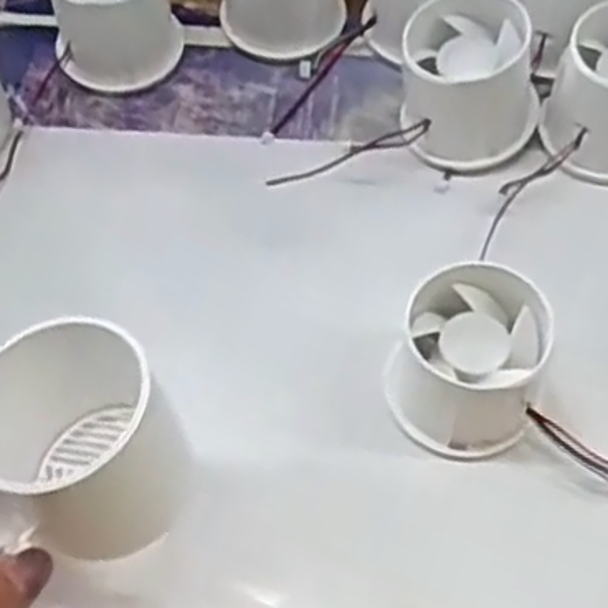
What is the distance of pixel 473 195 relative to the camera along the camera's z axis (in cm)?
42.8

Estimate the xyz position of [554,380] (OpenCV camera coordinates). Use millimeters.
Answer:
(94, 29, 371)

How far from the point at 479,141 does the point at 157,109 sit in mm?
147

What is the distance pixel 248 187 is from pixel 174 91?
87mm

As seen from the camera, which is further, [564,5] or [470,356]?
[564,5]

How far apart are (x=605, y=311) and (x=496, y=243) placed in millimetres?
50

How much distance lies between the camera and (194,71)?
1.523ft

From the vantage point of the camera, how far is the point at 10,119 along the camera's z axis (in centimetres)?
43.7

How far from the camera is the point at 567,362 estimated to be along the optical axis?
37.7 centimetres

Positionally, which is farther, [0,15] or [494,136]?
[0,15]

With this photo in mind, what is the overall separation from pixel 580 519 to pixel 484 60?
0.186 m

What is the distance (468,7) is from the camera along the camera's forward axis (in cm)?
41.6

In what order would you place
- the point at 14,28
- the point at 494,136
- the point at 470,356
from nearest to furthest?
1. the point at 470,356
2. the point at 494,136
3. the point at 14,28

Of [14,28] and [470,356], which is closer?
[470,356]

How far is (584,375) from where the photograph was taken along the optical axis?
14.73 inches

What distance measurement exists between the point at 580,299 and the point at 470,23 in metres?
0.124

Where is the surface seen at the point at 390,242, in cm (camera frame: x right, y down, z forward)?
(3.6, -2.5, 41.0)

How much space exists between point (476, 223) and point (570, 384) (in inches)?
3.38

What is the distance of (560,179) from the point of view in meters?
0.422

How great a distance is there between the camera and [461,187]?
429 millimetres

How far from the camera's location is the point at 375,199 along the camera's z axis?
418mm

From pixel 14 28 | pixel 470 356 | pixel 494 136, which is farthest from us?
pixel 14 28

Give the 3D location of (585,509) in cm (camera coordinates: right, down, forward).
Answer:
(10.3, 7.5, 35.6)
